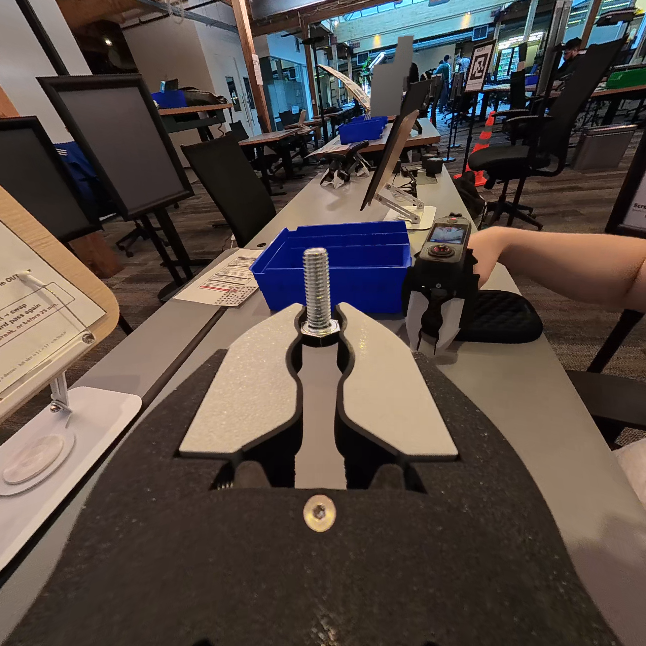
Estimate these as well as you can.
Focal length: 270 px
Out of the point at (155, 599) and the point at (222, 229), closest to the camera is the point at (155, 599).
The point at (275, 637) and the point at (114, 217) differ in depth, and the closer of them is the point at (275, 637).
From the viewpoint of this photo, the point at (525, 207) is 2.34 m away.
